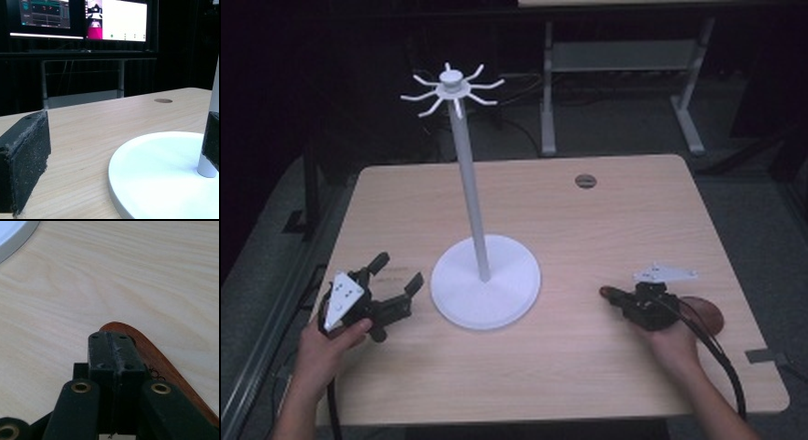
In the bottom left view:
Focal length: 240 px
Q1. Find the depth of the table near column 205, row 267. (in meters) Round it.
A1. 0.16 meters.

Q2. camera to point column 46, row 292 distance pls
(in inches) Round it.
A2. 6 inches.

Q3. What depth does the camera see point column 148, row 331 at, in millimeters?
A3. 135 millimeters.

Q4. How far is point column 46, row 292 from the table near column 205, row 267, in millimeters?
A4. 107 millimeters.

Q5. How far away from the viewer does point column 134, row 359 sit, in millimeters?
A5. 78 millimeters.

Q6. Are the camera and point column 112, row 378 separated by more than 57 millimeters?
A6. Yes.

